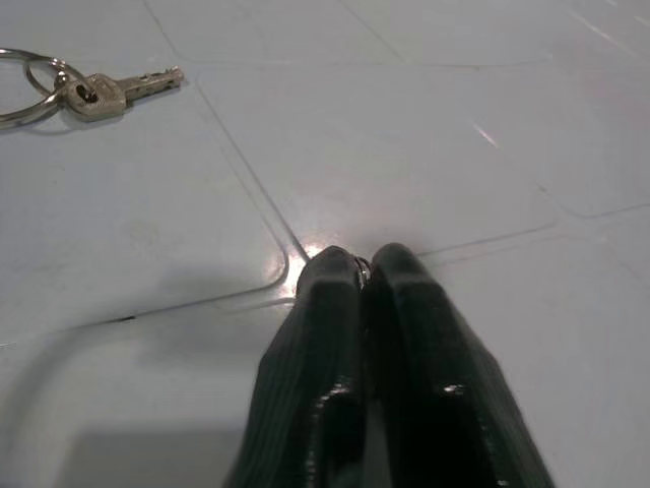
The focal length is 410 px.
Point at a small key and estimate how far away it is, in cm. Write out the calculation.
Position in the image: (109, 97)
Edge pixels: (68, 103), (183, 77)
Span in pixels = √((183 − 68)² + (103 − 77)²) = 118 px
Real span ≈ 4.2 cm
Distance from the camera = focal length × real span ÷ span in pixels = 410 × 4.2 ÷ 118 = 14.6 cm
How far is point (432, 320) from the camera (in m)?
0.067
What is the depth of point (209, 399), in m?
0.095
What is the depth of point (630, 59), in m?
0.285
